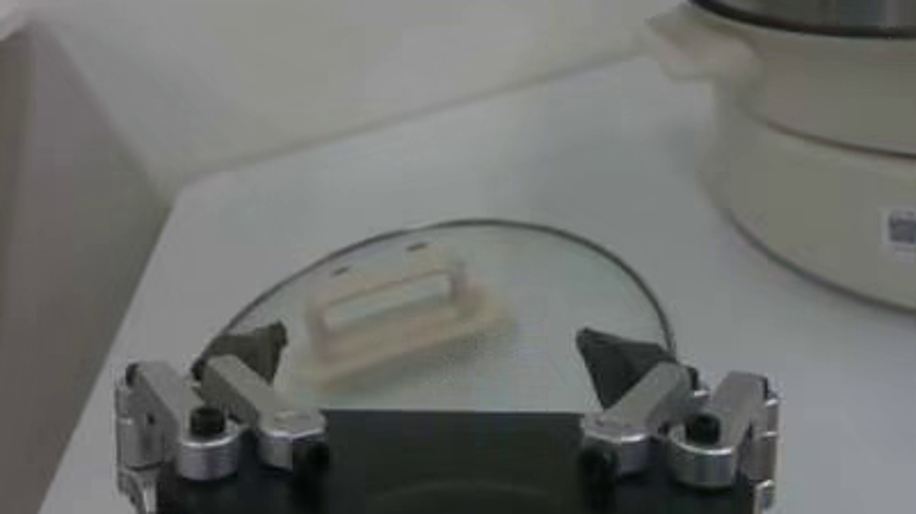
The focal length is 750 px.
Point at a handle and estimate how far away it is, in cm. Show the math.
Pixel: (700, 51)
Opposite edges: (681, 78), (716, 25)
Apparent span = sqrt((716 - 681)^2 + (78 - 25)^2) = 64 px
Real span: about 3.3 cm
Depth = focal length * real span / apparent span = 750 * 3.3 / 64 = 38.7 cm
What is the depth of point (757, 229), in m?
0.420
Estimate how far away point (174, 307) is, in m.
0.536
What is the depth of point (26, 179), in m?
0.736
